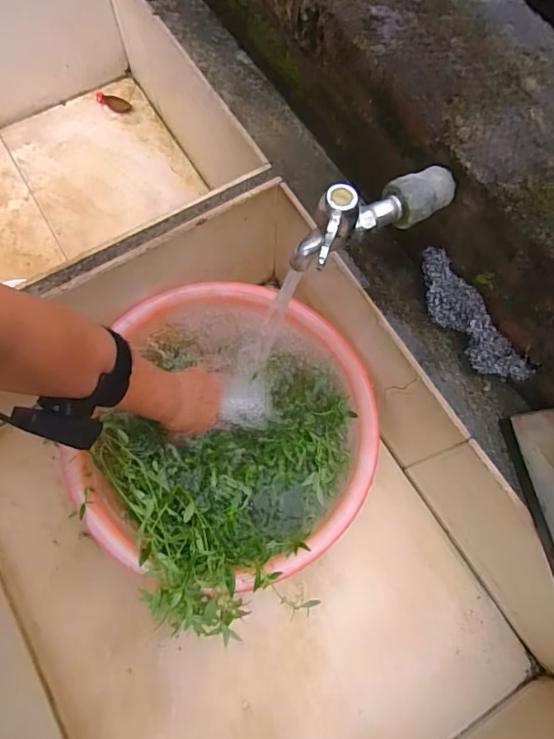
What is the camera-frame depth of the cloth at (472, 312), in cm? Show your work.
Opposite edges: (422, 251), (527, 379)
Physical size parallel to the image plane ≈ 15.3 cm
Size in pixels = √((527 − 422)² + (379 − 251)²) = 166 px
Focal length ≈ 470 px
Depth = focal length × physical size ÷ size in pixels = 470 × 15.3 ÷ 166 = 43.3 cm
